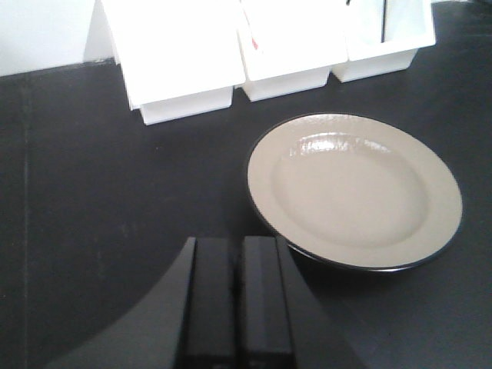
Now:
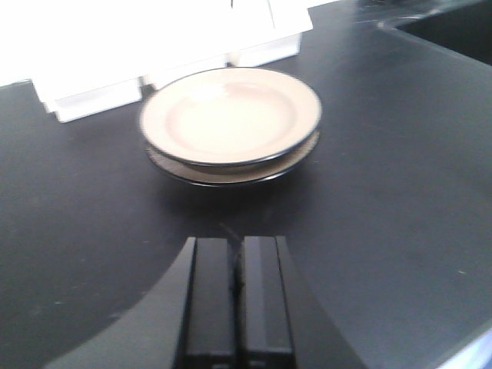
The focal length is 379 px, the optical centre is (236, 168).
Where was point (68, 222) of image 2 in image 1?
[163, 262]
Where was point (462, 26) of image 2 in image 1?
out of view
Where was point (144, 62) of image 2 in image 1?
[243, 69]
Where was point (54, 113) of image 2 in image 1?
[138, 111]
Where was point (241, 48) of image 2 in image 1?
[351, 61]
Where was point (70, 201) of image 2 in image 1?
[162, 234]
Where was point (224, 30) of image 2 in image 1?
[335, 37]
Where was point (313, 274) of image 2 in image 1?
out of view
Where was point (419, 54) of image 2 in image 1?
out of view
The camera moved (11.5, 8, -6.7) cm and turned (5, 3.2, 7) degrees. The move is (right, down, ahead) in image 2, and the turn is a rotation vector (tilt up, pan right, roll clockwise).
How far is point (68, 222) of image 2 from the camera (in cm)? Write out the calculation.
Match in image 1: (163, 262)
Lens distortion: small
Without the rotation = (163, 262) rotated by (-5, -3.2, -7) degrees = (153, 309)
Shift in y = 309 - 222 = 87 px
Pixels from centre = 309 - 168 = 141 px
Depth = (focal length * move down - pixels from centre * move ahead) / shift = (379 * 8 - 141 * (-6.7)) / 87 = (3032 - (-944.7)) / 87 = 3976.7 / 87 = 45.7 cm
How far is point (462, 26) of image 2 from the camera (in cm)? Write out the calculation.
Match in image 1: out of view, so can't triangulate
Depth by eye ~ 93.4 cm
